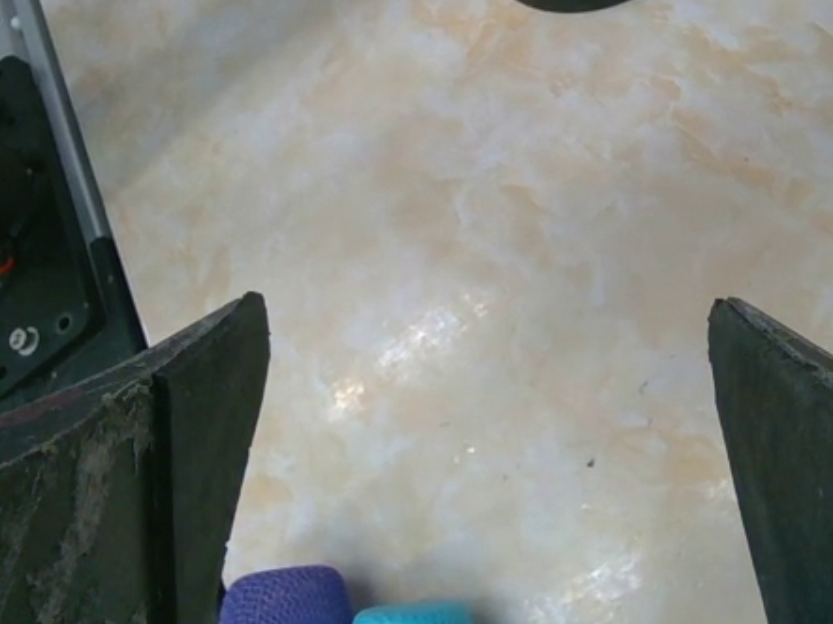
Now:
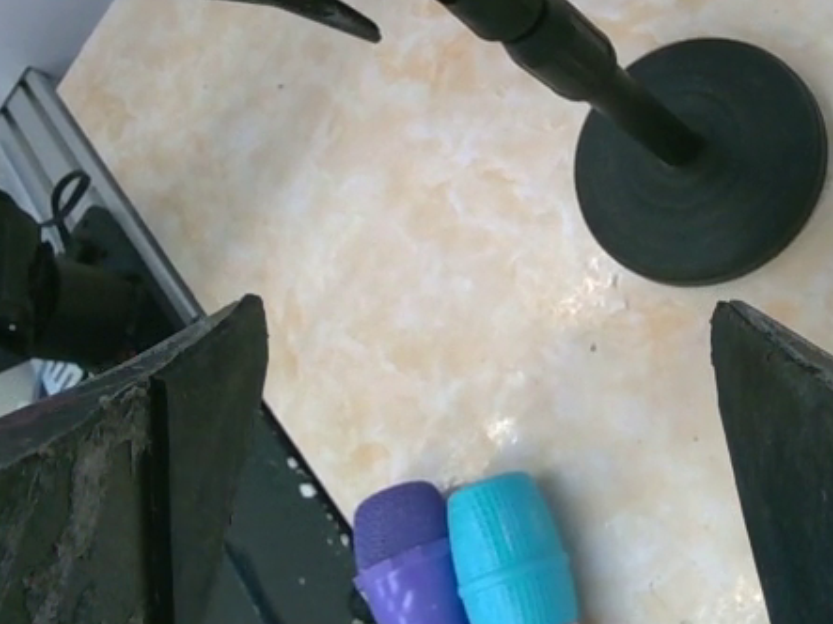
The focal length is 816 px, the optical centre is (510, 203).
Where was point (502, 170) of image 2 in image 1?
[533, 190]
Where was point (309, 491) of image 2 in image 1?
hidden
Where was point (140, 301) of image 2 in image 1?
[35, 196]
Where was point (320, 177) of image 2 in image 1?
[299, 117]
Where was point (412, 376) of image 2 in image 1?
[348, 412]
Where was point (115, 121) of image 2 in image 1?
out of view
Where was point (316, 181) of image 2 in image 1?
[293, 120]
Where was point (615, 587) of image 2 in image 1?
out of view
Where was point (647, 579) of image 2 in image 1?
out of view
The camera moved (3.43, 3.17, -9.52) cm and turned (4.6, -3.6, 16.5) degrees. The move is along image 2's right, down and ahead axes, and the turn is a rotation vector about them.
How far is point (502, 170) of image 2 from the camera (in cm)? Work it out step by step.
In image 1: (533, 190)
Lens distortion: small
Without the rotation = (533, 190) rotated by (-4.6, 3.6, -16.5) degrees = (589, 241)
Disparity in x = 589 - 502 = 87 px
Pixels from centre = 589 - 510 = 79 px
Depth = (focal length · move right - pixels from centre · move ahead) / disparity = (816 · 3.43 - 79 · (-9.52)) / 87 = (2798.88 - (-752.08)) / 87 = 3550.96 / 87 = 40.8 cm
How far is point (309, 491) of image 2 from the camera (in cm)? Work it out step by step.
In image 1: hidden, so can't triangulate
Depth ≈ 41.7 cm
